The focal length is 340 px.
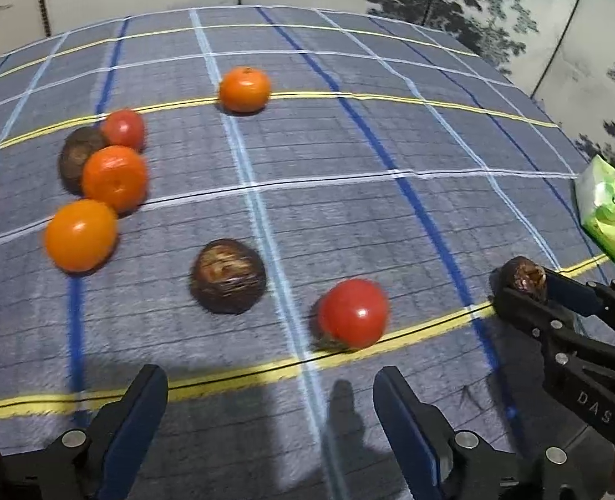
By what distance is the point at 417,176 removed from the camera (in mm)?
239

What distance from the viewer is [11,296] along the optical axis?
130 millimetres

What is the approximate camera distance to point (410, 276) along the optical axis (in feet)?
0.605

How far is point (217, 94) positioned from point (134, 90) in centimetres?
8.6

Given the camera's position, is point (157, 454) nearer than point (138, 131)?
Yes

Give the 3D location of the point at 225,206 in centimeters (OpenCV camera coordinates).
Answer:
(-4.6, -2.5, 18.9)

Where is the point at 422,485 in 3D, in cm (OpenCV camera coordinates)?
(3.0, 5.6, 6.6)

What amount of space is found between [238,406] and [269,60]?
32.5 cm

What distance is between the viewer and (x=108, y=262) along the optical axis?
0.155 metres

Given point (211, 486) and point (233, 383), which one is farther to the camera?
point (233, 383)

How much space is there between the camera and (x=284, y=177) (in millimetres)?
212

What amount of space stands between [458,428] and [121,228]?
206 millimetres

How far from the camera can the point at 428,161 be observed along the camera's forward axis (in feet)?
0.834

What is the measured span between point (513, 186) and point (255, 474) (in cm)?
30.0

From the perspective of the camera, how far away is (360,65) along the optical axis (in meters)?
0.349

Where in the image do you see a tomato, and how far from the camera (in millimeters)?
[352,313], 136 millimeters

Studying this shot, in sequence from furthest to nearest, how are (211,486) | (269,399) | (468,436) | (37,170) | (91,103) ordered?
(91,103), (37,170), (269,399), (211,486), (468,436)

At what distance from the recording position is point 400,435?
0.084m
